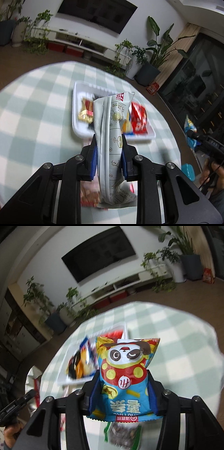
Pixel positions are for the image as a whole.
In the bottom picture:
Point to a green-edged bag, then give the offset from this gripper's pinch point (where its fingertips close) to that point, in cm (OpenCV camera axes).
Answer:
[122,434], offset (0.0, 12.9, 0.5)

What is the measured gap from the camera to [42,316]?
2362mm

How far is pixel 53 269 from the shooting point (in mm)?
1750

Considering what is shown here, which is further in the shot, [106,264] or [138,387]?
[106,264]

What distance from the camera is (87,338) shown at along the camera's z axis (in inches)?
13.12

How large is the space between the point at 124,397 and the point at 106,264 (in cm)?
224.3

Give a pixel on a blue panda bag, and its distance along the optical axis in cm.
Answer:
[127, 372], 8.6 cm

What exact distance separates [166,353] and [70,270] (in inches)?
94.62

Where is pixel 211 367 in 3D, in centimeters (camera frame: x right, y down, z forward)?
(19.4, 5.6, 13.2)

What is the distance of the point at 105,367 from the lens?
92mm

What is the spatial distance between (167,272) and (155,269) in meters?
0.229

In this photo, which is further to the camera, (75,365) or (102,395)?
(75,365)

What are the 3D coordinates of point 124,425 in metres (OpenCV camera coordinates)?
(0.018, 0.167, 0.150)

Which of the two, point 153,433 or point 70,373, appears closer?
point 153,433

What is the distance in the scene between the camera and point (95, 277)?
1938 mm

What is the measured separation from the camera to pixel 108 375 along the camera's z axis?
0.089 metres

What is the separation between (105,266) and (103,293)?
0.578 m

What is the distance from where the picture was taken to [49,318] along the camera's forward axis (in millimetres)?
2173

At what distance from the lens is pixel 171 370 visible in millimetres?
189

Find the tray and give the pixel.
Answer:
(63, 379)
